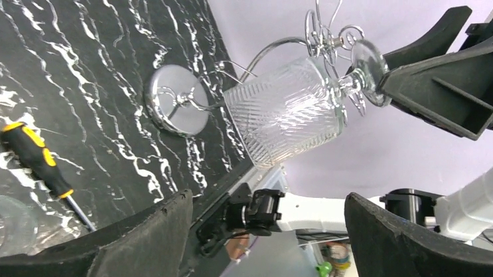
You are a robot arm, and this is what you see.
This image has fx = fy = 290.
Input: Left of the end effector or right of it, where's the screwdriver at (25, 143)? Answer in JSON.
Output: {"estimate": "left"}
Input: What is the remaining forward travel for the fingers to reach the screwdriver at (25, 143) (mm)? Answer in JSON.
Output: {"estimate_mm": 147}
